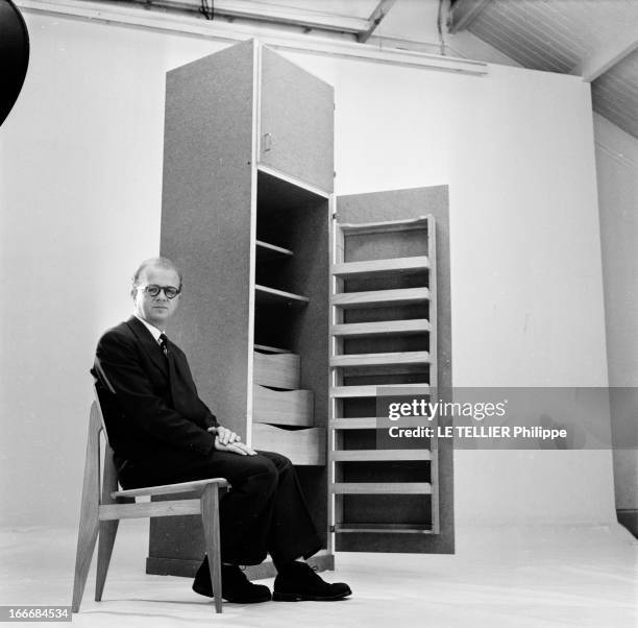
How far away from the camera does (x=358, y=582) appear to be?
3408 millimetres

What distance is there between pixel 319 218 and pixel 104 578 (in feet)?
6.13

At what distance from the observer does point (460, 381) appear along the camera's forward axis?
244 inches

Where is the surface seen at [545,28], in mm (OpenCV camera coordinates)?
(1649, -2073, 6656)

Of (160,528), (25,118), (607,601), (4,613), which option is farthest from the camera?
(25,118)

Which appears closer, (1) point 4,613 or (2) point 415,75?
(1) point 4,613

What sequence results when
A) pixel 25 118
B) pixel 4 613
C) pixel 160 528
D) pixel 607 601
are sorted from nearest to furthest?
1. pixel 4 613
2. pixel 607 601
3. pixel 160 528
4. pixel 25 118

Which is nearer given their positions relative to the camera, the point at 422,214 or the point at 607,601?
the point at 607,601

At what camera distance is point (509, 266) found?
6.43m

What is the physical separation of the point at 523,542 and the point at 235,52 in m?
3.34

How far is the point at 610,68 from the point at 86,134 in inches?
149

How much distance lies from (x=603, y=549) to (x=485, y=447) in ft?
4.34

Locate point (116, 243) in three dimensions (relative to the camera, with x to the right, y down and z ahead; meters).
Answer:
(-1.27, -0.44, 5.71)

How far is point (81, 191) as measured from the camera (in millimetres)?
5699

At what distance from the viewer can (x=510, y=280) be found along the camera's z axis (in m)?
6.40

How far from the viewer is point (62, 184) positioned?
18.6 ft

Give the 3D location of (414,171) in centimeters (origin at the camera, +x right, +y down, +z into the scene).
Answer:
(67, -100, 641)

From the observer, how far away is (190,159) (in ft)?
12.3

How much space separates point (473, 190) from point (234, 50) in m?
3.12

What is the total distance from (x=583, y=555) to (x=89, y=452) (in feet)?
9.60

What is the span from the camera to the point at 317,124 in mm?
4012

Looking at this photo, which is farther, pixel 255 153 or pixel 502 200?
pixel 502 200

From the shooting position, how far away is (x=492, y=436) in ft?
21.4
